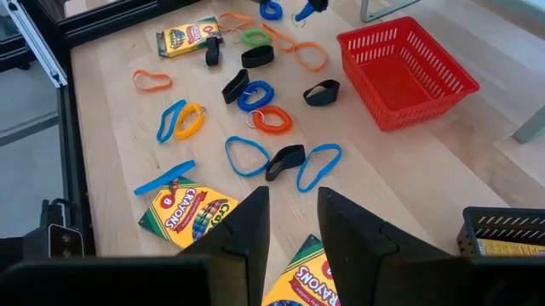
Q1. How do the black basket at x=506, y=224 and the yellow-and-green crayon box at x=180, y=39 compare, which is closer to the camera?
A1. black basket

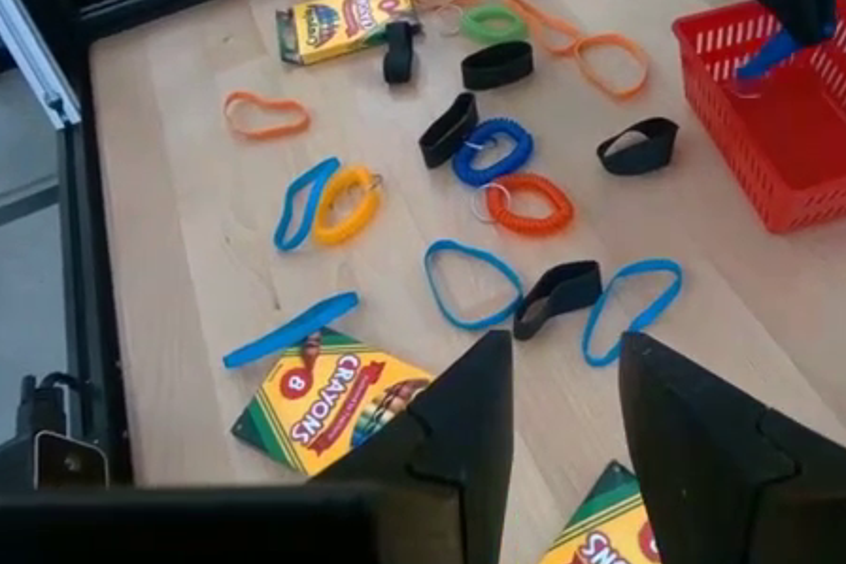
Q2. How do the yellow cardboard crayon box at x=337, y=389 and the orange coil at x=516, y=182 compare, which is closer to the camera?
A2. yellow cardboard crayon box

